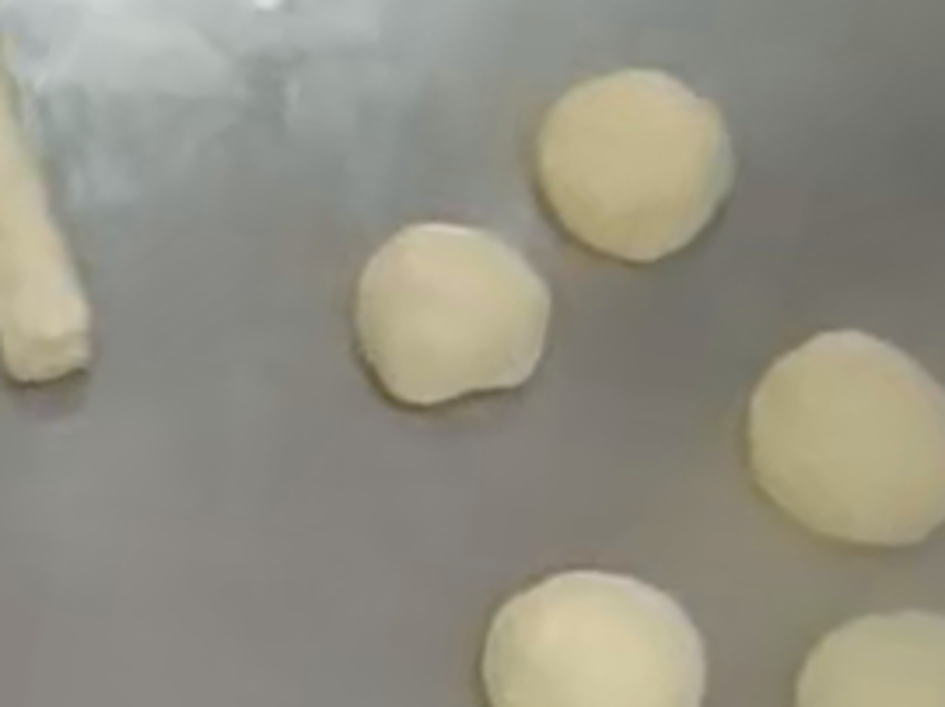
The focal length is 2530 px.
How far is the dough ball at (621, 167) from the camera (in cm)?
68.3
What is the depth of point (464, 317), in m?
0.639
